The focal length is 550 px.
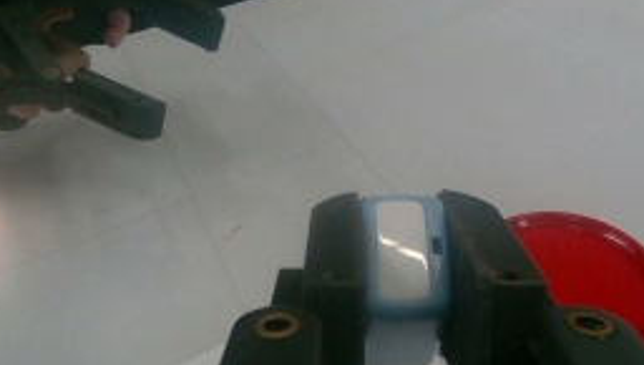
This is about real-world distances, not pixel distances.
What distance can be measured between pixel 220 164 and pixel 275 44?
0.477 feet

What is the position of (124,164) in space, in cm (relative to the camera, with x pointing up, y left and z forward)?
(1.0, 11.8, 33.5)

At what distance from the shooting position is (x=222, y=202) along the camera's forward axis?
29.3 cm

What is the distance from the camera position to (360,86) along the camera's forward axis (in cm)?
36.2

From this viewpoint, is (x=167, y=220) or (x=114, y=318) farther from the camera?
(x=167, y=220)

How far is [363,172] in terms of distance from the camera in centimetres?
29.4

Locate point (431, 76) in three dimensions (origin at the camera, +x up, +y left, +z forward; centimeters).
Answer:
(6.9, -7.2, 35.7)

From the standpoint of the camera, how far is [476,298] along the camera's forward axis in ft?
0.243

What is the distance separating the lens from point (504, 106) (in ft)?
1.047

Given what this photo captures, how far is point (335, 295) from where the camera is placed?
73mm

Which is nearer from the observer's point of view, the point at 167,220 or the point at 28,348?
the point at 28,348

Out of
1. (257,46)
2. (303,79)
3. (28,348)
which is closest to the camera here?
(28,348)

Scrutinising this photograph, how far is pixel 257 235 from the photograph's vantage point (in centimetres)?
26.9

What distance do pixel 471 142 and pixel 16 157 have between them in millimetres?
285

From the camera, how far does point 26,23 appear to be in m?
0.250

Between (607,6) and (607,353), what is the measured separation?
40.7 cm

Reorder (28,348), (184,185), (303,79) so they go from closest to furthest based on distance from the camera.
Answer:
(28,348) → (184,185) → (303,79)

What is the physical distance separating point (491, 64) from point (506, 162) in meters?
0.104

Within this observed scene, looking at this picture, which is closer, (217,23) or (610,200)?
(610,200)

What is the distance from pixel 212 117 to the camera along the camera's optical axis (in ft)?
1.186

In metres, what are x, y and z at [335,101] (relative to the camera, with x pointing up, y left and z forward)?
(0.051, -0.010, 0.352)

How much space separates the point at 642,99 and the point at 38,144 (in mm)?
375

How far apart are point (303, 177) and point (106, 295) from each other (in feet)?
0.372
